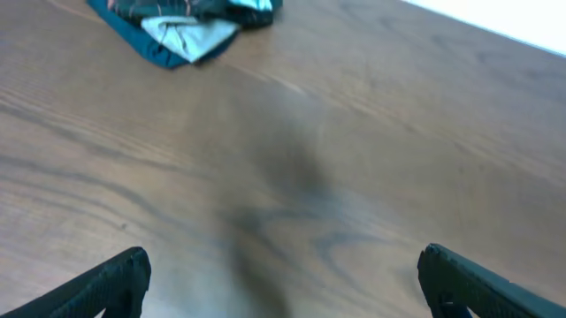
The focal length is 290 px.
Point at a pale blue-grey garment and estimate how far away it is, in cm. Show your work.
Pixel: (191, 36)
Opposite edges: (186, 59), (190, 17)
Apparent size = √((190 - 186)² + (59 - 17)²) = 42 px
Actual size ≈ 5.7 cm
Depth = focal length · actual size / apparent size = 290 · 5.7 / 42 = 39.4 cm
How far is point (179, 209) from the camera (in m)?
0.339
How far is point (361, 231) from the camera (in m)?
0.361
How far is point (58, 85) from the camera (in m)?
0.391
